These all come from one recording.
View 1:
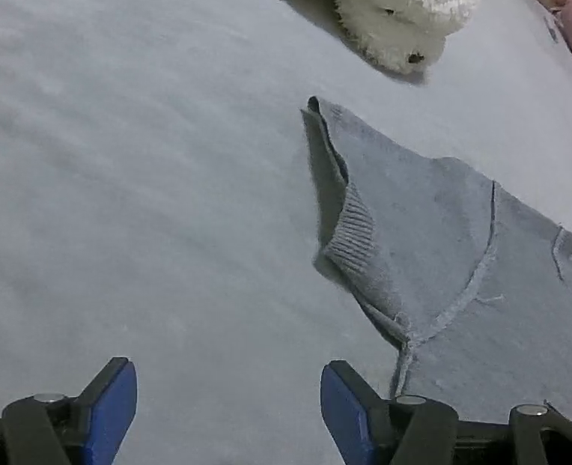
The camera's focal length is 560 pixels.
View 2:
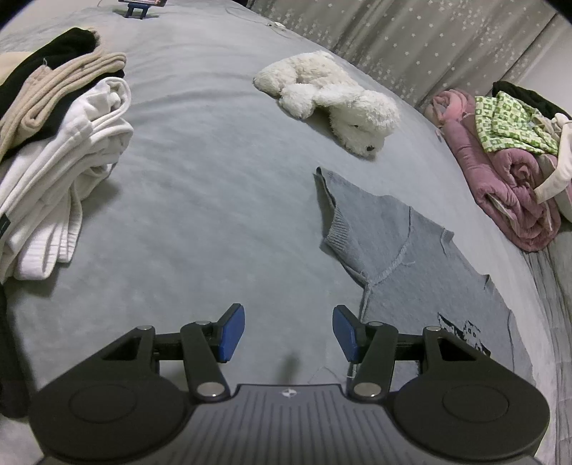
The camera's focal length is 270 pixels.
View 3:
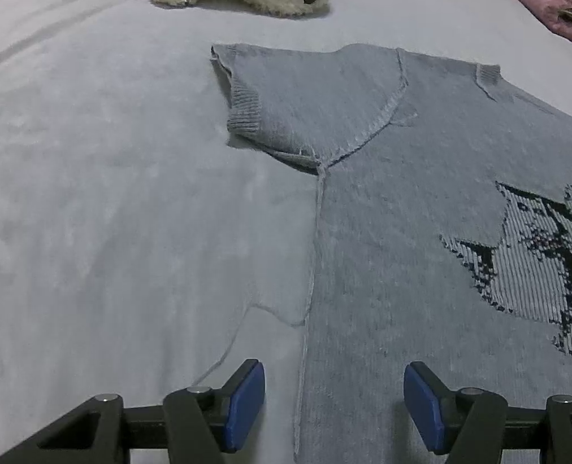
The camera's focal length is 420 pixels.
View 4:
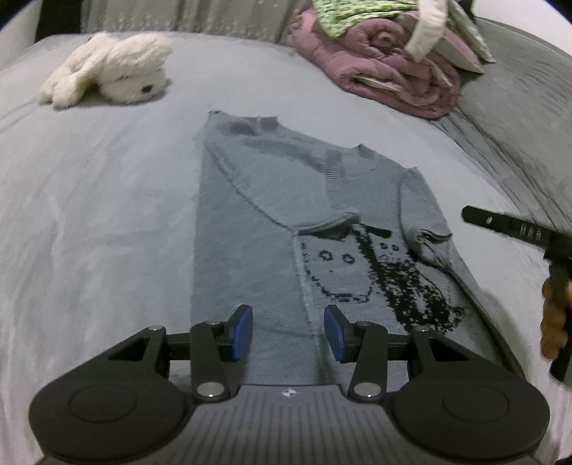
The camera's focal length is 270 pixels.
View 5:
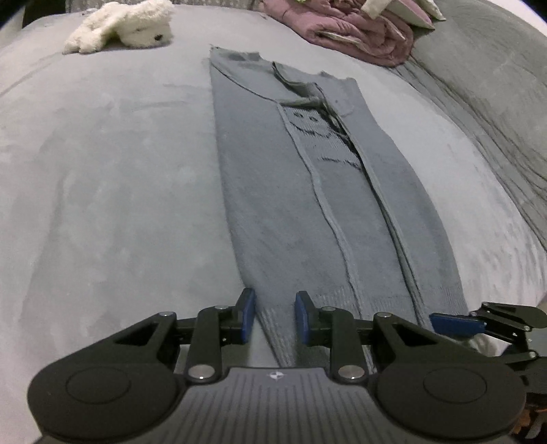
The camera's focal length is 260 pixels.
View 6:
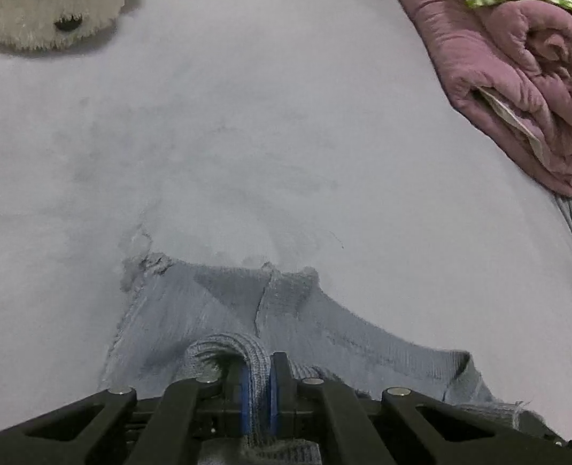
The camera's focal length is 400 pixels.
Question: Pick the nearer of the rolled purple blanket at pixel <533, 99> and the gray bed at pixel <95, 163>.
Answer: The gray bed

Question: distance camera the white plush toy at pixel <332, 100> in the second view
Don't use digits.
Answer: Thirty-nine centimetres

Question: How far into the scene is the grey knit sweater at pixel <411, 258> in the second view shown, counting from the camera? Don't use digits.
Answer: Thirty-five centimetres

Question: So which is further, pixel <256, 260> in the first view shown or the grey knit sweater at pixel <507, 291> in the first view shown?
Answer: The grey knit sweater at pixel <507, 291> in the first view shown

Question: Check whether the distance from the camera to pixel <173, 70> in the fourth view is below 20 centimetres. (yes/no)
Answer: No

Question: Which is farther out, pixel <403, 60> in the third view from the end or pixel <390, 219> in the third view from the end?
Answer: Pixel <403, 60> in the third view from the end

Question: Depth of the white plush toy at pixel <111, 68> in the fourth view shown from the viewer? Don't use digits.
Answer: Twenty-seven centimetres

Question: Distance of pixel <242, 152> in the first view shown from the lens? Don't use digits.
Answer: Thirty-one centimetres

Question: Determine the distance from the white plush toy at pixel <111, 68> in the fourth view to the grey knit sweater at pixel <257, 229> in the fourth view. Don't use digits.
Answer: Thirty-seven centimetres

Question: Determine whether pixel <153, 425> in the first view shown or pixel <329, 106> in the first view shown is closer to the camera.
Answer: Pixel <153, 425> in the first view shown

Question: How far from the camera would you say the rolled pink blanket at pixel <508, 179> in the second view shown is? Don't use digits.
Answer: Seventy-one centimetres

